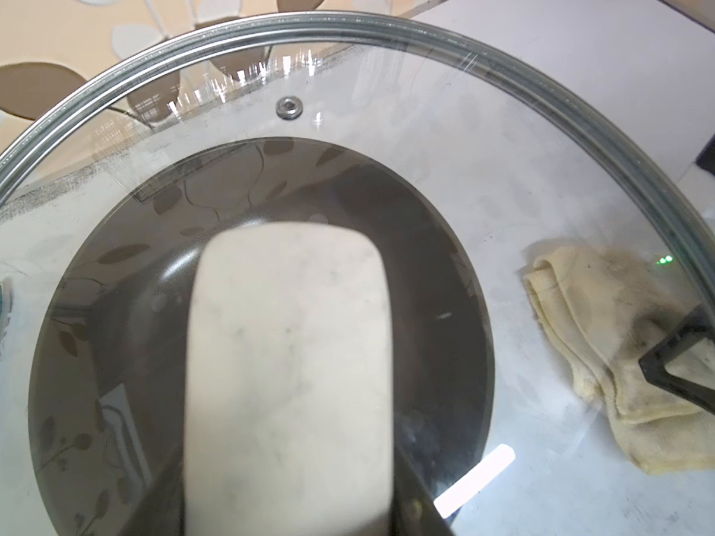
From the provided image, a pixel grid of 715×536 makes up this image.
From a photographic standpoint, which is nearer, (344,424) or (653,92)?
(344,424)

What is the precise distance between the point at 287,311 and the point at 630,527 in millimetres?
336

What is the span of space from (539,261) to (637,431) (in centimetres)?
13.4

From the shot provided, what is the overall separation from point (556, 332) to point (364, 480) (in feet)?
1.069

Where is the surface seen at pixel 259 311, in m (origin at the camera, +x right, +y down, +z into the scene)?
(-0.019, 0.008, 0.075)

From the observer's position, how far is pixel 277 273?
3.07 inches

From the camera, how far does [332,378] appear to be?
0.075 m

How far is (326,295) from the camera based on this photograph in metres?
0.079

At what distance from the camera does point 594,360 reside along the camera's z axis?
35.1cm

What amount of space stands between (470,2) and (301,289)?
22.90 inches

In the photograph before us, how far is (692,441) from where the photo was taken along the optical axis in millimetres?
327

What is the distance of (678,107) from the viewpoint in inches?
18.02

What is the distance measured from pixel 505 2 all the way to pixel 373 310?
23.06 inches

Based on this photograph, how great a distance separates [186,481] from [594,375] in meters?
0.347

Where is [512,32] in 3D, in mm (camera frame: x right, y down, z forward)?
(184, -271, 507)

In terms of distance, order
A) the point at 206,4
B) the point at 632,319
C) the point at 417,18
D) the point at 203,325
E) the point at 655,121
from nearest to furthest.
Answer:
the point at 203,325 < the point at 632,319 < the point at 206,4 < the point at 655,121 < the point at 417,18

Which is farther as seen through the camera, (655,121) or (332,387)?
(655,121)

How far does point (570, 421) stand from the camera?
33.4 cm

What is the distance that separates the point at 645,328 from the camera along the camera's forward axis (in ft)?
1.170

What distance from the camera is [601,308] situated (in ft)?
1.200

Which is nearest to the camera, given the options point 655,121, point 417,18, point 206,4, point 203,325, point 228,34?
point 203,325

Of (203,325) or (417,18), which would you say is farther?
(417,18)

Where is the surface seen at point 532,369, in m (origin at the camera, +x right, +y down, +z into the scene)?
(0.132, 0.073, 0.348)
